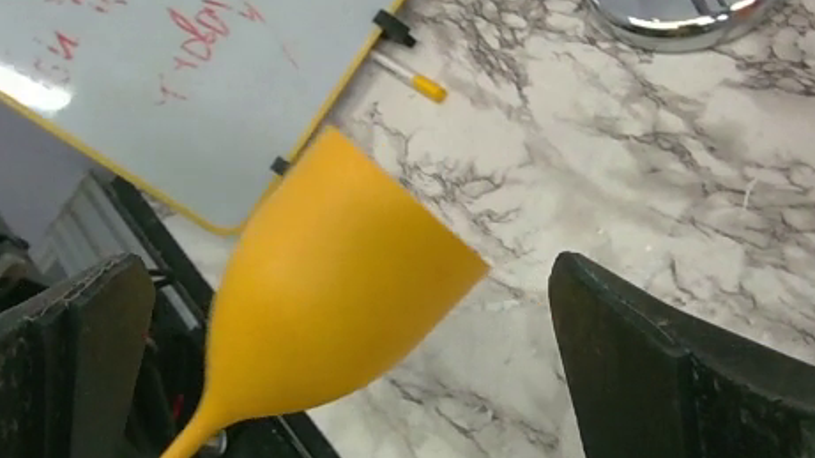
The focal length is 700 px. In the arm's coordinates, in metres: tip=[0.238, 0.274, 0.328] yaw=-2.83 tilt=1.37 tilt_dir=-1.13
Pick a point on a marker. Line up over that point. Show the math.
Marker: pixel (428, 87)
Where the gripper would land: (660, 427)
Error right in the picture ≈ -0.128 m
Error up in the picture ≈ 0.268 m
Picture right, in the arm's axes = (cos(yaw), sin(yaw)) = (cos(-2.83), sin(-2.83)) = (-0.952, -0.307)
Picture up, in the arm's axes = (-sin(yaw), cos(yaw)) = (0.307, -0.952)
Move = error right × picture right + error up × picture up = -0.128 × (-0.952, -0.307) + 0.268 × (0.307, -0.952) = (0.204, -0.216) m
Goal = tip + move = (0.238, 0.274) + (0.204, -0.216) = (0.442, 0.058) m
Distance to move = √(0.204² + (-0.216)²) = 0.297 m
Lined up before the move (within 0.02 m)? 0.297 ≥ 0.02, so no
